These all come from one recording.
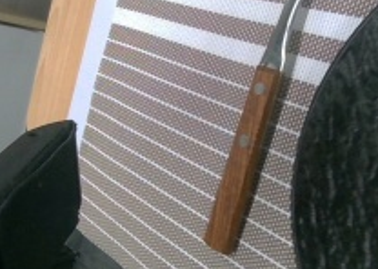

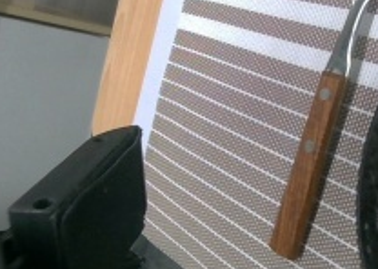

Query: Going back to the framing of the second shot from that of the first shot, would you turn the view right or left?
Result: left
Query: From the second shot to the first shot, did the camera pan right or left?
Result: right
